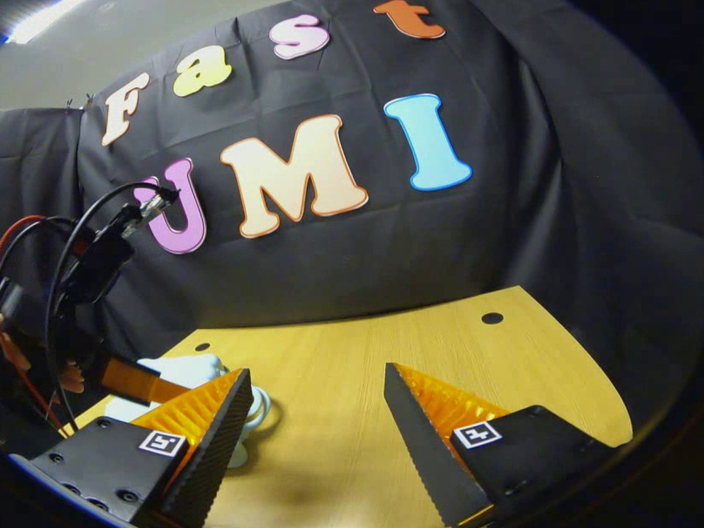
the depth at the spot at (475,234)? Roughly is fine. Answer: From the viewpoint of this photo, the spot at (475,234) is 71 cm away.
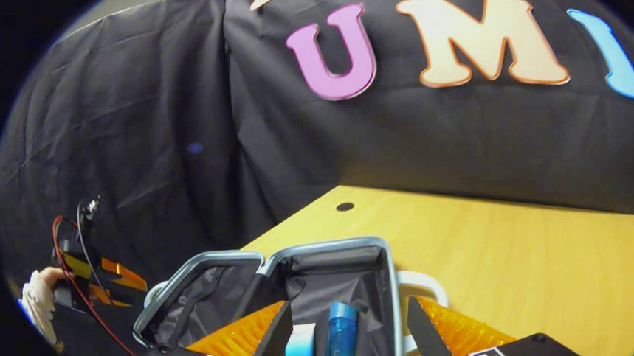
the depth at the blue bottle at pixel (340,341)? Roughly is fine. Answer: From the viewpoint of this photo, the blue bottle at pixel (340,341) is 24 cm away.
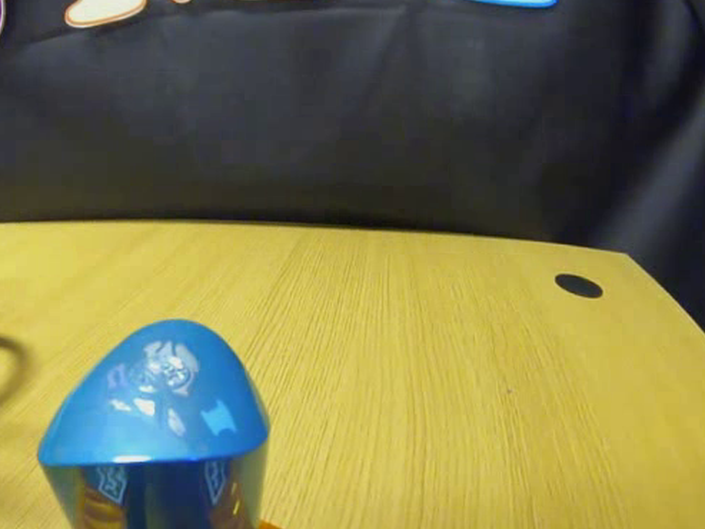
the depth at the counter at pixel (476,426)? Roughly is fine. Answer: From the viewpoint of this photo, the counter at pixel (476,426) is 26 cm away.
